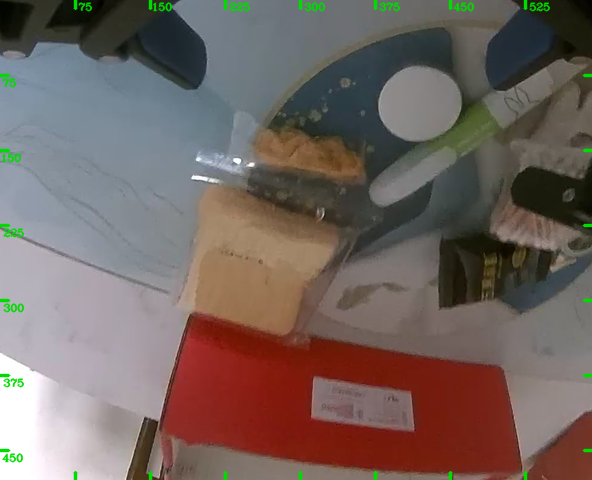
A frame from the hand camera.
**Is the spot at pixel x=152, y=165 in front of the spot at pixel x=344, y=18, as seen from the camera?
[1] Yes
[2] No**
2

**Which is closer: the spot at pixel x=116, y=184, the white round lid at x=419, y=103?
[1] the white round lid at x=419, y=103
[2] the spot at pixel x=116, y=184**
1

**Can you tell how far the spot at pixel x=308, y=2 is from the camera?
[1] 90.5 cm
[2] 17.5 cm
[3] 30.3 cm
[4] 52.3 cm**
2

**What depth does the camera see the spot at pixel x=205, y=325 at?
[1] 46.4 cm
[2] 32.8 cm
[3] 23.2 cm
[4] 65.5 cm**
2

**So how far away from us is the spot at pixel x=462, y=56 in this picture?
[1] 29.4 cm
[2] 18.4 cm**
2

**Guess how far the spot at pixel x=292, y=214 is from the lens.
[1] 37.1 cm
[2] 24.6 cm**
2

